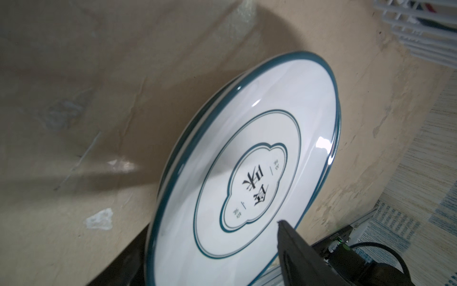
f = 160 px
the round plate at pixel <251, 158> approach depth from the gripper tips	4.6 cm.
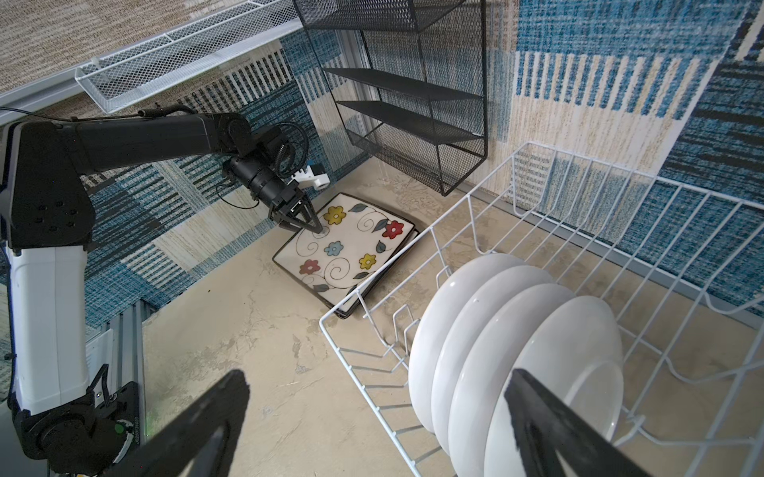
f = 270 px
the round white plate at pixel <505, 335> approach depth from the gripper tips	9.5 cm.
